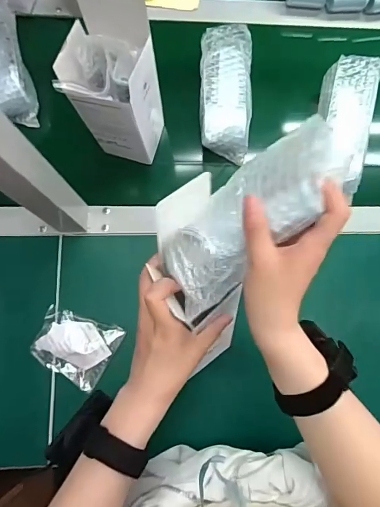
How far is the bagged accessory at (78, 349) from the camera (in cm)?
53.2
